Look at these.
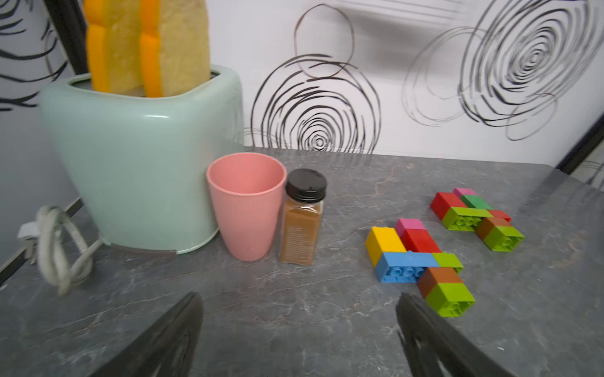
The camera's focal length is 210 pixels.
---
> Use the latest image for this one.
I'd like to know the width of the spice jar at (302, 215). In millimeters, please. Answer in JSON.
{"result_mm": 41}
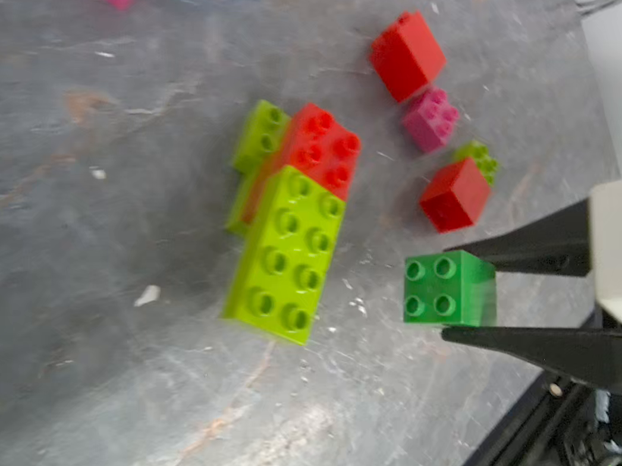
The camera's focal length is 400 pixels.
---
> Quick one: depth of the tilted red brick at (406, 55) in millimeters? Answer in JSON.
{"result_mm": 269}
